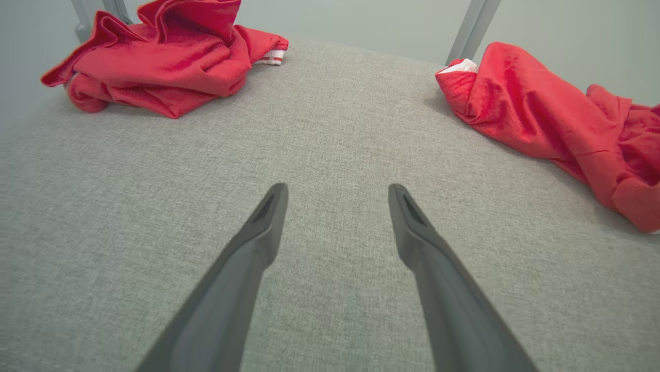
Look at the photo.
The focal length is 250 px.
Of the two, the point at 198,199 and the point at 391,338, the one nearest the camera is the point at 391,338.
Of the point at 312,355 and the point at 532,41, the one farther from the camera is the point at 532,41.
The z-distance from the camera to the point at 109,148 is 18 centimetres.
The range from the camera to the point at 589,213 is 19 centimetres.
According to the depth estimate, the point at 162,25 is 20 centimetres from the camera.
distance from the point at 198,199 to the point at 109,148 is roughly 9 centimetres
